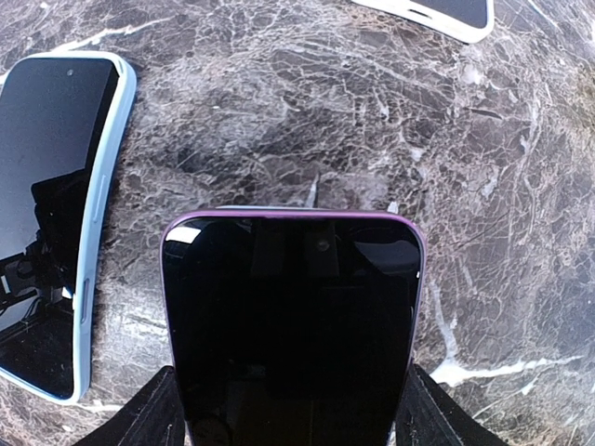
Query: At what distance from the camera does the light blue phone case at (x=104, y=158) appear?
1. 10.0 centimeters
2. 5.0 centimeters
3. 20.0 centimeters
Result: 1.
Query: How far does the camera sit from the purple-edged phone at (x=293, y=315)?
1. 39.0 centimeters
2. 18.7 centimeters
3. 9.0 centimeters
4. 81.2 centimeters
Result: 3.
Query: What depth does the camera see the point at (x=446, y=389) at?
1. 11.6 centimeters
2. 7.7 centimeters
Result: 1.
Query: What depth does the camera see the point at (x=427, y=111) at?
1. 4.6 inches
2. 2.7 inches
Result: 1.
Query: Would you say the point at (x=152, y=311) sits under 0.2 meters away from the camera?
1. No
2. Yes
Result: 2.
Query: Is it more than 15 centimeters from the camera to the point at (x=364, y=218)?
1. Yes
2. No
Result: 2.
